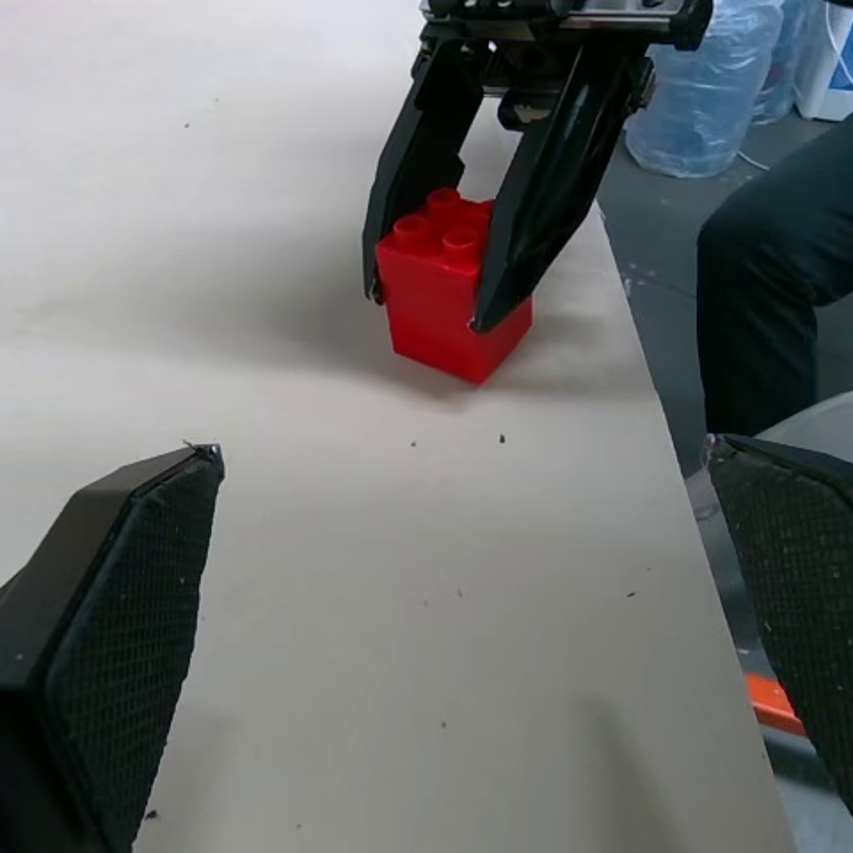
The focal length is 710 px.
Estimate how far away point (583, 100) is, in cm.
16.6
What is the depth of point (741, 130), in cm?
116.4
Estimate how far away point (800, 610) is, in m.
0.08
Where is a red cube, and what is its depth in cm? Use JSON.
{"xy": [429, 258], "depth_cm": 17.5}
